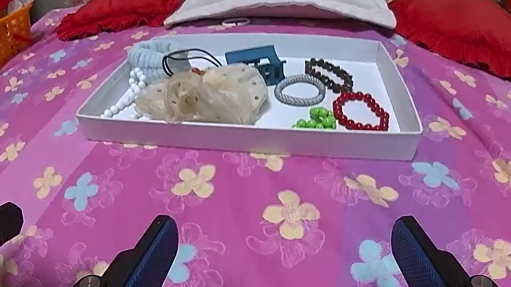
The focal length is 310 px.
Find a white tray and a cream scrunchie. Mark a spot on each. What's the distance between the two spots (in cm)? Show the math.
White tray: at (248, 137), depth: about 26.5 cm
Cream scrunchie: at (203, 94), depth: about 26.4 cm
Difference across the image: about 5.5 cm
Depth difference = 26.5 - 26.4 = 0.1 cm
Distance = sqrt(difference across the image^2 + depth difference^2) = sqrt(5.5^2 + 0.1^2) = 5.5 cm
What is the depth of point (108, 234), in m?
0.200
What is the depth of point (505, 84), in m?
0.394
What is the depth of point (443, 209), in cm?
21.8
